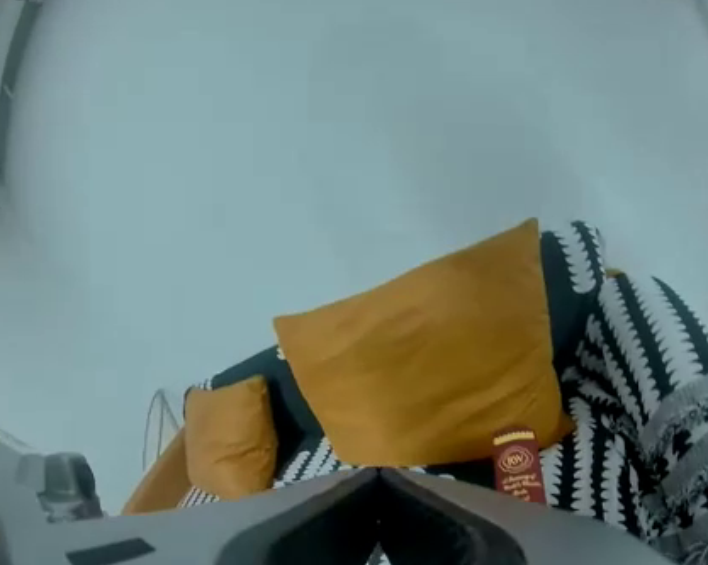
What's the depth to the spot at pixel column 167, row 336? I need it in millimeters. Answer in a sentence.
In this image, the depth of the spot at pixel column 167, row 336 is roughly 925mm.
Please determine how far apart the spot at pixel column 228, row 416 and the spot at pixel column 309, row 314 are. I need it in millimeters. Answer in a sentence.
Going straight from the spot at pixel column 228, row 416 to the spot at pixel column 309, row 314 covers 423mm.
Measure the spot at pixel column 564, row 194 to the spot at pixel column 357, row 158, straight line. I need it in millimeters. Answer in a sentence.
The Euclidean distance from the spot at pixel column 564, row 194 to the spot at pixel column 357, row 158 measures 418mm.
